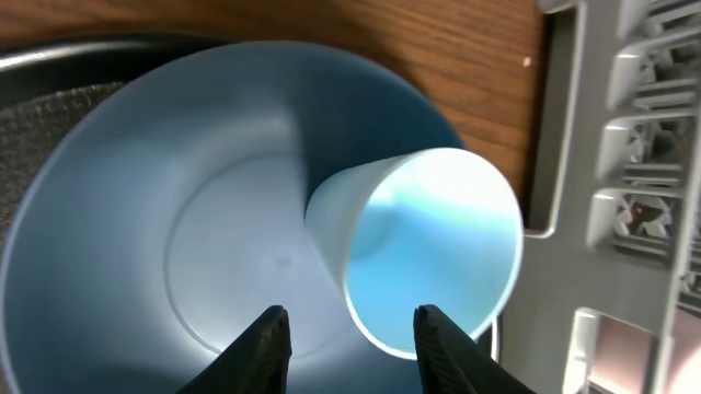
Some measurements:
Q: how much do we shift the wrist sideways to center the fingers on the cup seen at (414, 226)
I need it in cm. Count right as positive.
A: +3.1
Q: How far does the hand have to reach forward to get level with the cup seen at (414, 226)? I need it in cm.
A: 8.3
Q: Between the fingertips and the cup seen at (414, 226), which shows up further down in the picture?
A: the fingertips
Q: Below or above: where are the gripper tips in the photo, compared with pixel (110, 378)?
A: above
